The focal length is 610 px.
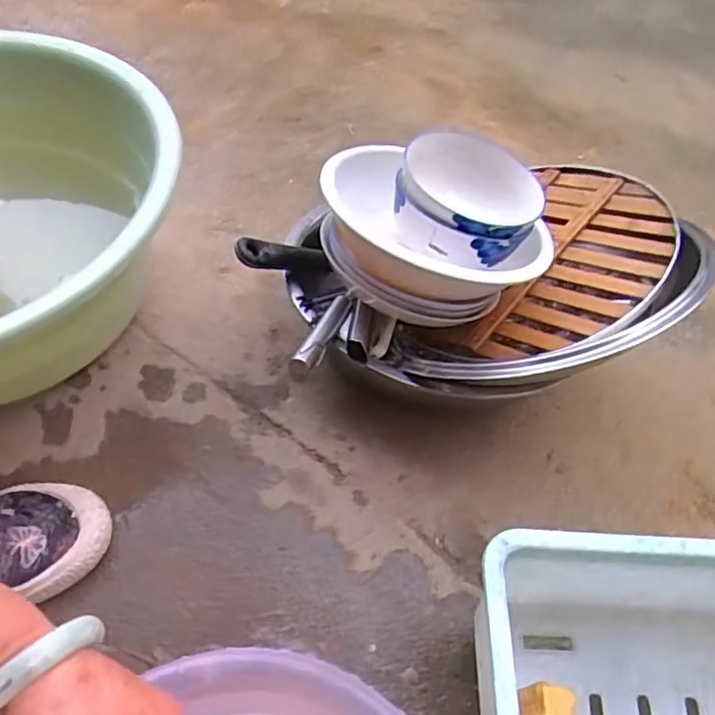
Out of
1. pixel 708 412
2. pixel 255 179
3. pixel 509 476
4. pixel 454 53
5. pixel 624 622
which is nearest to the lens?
pixel 624 622

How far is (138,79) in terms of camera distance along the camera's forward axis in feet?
2.107

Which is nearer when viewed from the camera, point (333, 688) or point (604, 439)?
point (333, 688)

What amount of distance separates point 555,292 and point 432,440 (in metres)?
0.190

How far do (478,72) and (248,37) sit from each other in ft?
1.524

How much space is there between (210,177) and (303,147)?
20.3cm

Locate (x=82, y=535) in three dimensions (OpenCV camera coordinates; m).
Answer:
(-0.233, 0.151, 0.513)

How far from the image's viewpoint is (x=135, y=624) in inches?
19.36

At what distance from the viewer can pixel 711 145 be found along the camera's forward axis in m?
1.189

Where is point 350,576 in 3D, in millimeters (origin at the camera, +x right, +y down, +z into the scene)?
(-6, 193, 534)

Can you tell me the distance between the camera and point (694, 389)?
2.495 feet

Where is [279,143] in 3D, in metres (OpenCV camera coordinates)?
(-0.139, -0.382, 1.083)

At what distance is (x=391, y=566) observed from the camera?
541 mm

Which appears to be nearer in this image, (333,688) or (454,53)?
(333,688)

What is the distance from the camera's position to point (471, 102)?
118.8cm

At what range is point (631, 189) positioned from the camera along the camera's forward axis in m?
0.650

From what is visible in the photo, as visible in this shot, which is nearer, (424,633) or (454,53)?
(424,633)

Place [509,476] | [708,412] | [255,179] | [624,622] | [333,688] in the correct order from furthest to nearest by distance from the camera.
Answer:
[255,179] → [708,412] → [509,476] → [624,622] → [333,688]

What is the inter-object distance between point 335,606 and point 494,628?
7.17 inches

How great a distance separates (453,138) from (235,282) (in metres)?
0.325

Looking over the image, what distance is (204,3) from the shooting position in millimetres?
1420

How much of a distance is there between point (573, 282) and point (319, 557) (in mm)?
348

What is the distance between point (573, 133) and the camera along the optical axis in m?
1.209
